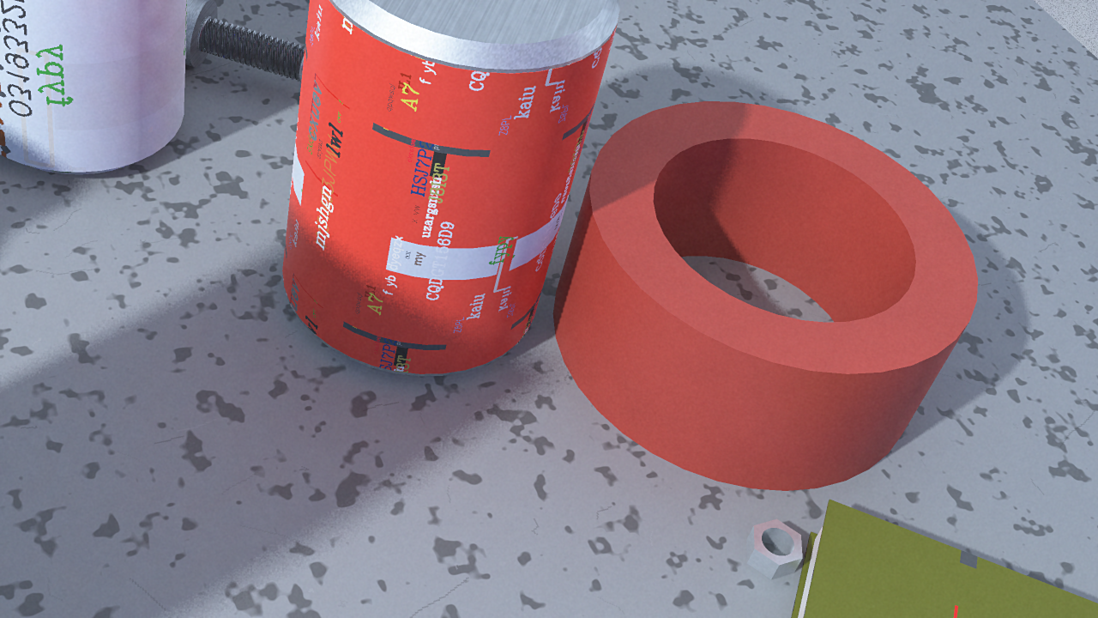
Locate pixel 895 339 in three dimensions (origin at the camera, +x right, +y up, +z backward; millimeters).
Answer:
(90, -8, -357)

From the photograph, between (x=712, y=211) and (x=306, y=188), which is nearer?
(x=306, y=188)

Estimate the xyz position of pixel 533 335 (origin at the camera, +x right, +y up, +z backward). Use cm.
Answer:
(-0.4, -0.8, -39.9)

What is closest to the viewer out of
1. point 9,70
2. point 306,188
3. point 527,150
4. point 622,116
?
point 527,150

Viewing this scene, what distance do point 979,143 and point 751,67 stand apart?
0.299 feet

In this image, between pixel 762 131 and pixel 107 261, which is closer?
pixel 107 261

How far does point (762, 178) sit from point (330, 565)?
7.06 inches

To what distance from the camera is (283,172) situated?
42.7 centimetres

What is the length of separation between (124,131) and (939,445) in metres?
0.254

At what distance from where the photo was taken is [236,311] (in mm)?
381

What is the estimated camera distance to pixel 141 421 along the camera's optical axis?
348 mm

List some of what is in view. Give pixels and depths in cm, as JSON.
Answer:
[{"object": "can", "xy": [436, 172], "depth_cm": 32.3}]

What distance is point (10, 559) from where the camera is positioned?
1.025 feet

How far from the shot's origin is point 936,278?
1.242ft

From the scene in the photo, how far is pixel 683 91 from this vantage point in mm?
505

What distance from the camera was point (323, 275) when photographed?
35.9cm

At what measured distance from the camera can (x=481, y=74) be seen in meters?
0.304

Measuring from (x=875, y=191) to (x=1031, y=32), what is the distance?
23.9cm
